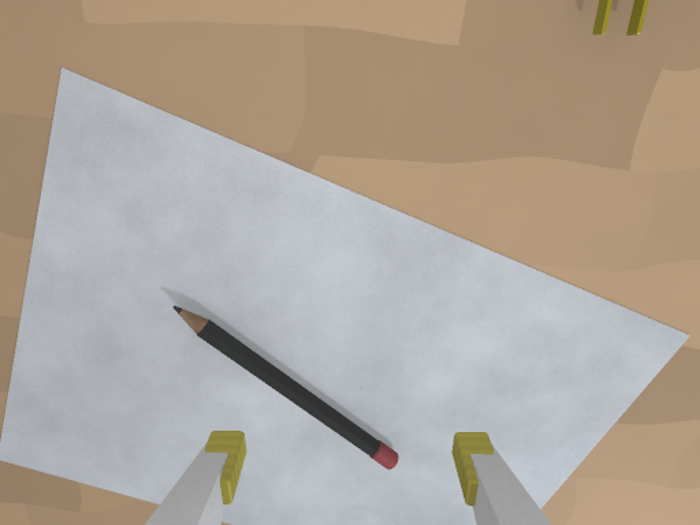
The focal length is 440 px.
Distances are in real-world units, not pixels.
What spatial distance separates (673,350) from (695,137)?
0.107 meters

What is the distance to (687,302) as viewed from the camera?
21.2 cm

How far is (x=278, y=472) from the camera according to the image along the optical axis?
0.254 metres

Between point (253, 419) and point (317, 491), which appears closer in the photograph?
point (253, 419)

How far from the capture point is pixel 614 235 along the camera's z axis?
19.9 cm

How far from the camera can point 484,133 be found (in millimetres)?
180

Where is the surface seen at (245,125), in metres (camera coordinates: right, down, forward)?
(-0.043, -0.056, 0.178)

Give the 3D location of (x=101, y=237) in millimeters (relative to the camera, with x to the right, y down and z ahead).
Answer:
(-111, -11, 196)

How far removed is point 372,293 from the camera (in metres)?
0.208

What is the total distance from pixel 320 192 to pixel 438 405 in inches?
5.17

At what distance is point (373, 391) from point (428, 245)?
86 mm

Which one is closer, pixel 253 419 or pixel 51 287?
pixel 51 287

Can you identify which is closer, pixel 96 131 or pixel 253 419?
pixel 96 131

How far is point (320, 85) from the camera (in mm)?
173

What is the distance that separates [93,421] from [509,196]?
0.243 m

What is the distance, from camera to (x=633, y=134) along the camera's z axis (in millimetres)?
181

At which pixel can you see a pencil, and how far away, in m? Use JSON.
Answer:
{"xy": [289, 387], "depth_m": 0.219}

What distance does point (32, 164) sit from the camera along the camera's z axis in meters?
0.184
